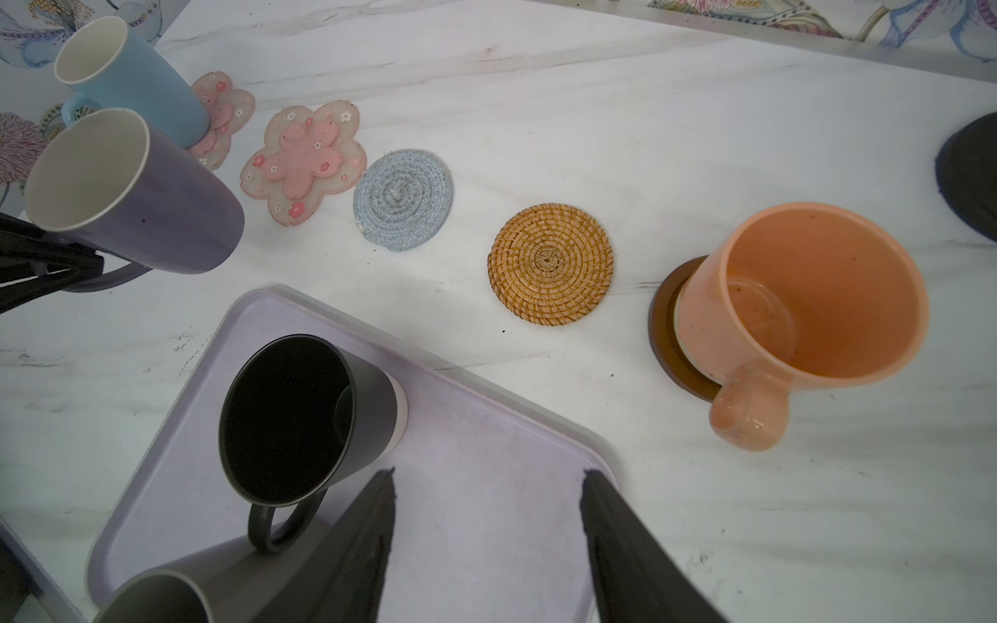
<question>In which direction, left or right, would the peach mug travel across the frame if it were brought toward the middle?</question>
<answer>left</answer>
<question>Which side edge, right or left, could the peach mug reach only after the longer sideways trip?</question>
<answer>left</answer>
